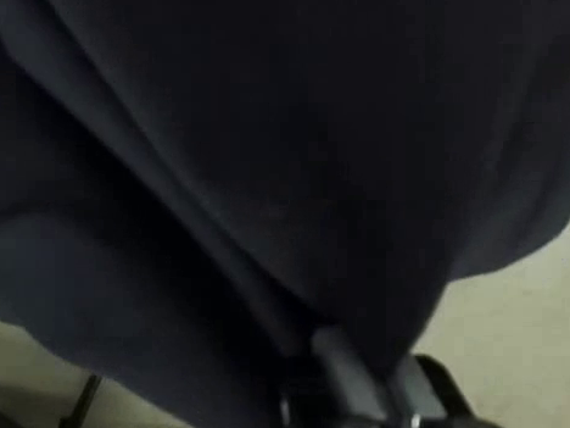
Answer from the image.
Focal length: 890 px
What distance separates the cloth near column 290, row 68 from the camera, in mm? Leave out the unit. 164
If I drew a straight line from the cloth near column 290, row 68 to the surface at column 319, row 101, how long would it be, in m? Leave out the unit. 0.008
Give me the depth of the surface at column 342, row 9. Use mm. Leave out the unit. 164
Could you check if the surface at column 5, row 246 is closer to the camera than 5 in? No
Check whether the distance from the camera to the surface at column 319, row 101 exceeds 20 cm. No
